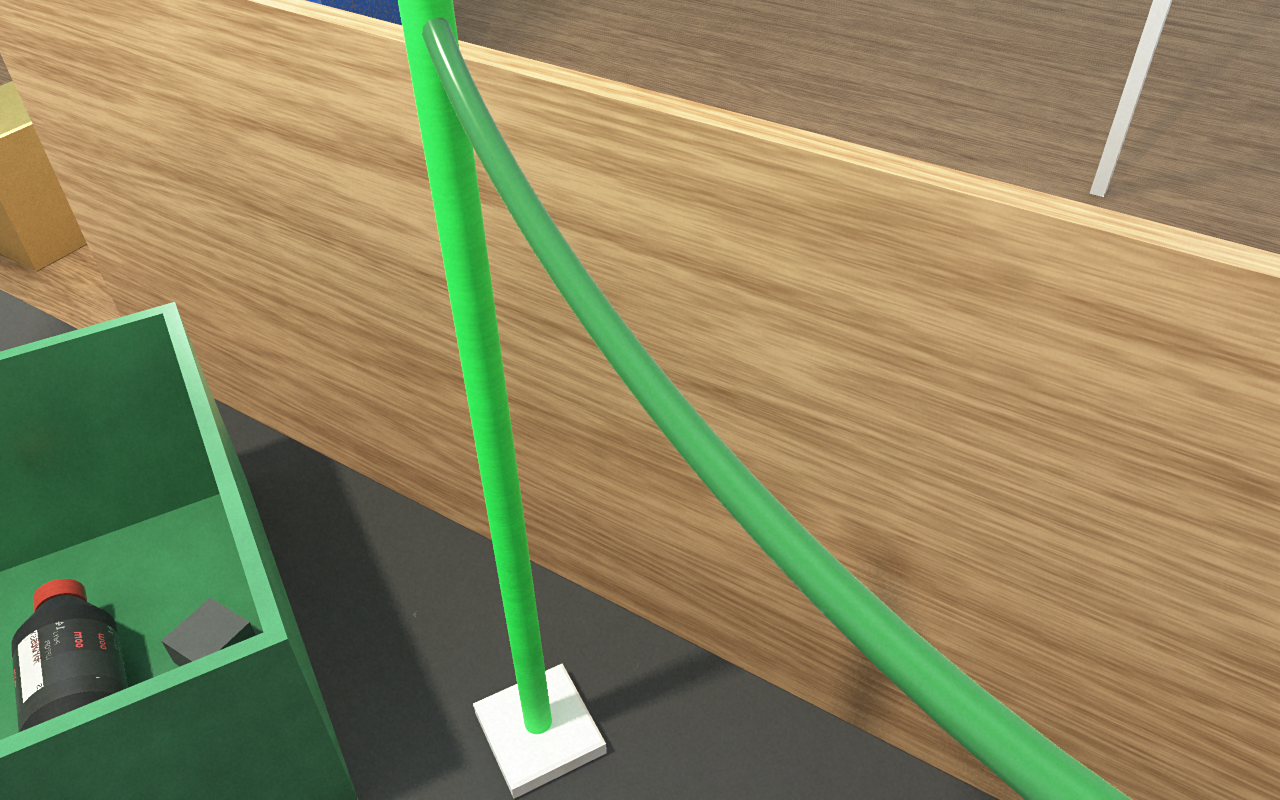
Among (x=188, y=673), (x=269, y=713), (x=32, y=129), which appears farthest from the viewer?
(x=32, y=129)

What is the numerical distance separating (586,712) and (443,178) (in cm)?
37.3

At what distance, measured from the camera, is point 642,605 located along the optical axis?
0.880m

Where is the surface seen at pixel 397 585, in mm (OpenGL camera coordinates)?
(-169, -129, -693)

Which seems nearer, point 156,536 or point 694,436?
point 694,436

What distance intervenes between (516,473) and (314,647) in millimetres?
291

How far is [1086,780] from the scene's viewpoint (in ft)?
0.460

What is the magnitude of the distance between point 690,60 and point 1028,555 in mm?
2772

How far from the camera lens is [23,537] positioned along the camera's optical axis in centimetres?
69.5

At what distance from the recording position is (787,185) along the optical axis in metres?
0.539

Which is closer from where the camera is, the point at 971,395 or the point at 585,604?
the point at 971,395

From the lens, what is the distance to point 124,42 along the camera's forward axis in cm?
80.1

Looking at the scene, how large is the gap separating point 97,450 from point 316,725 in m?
0.302

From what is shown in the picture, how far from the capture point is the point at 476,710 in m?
0.606

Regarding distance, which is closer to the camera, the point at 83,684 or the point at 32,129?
the point at 83,684

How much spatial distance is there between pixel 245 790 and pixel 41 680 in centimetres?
15.8

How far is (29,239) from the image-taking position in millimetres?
2255

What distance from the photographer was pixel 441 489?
955 mm

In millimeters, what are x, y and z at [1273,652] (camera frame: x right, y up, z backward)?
(349, -139, -547)

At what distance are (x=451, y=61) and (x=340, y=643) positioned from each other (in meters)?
0.464

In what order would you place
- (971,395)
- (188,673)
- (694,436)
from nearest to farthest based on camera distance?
(694,436) → (188,673) → (971,395)

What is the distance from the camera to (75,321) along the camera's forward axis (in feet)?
7.081

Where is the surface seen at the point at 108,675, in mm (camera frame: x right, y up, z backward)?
(-314, -163, -587)
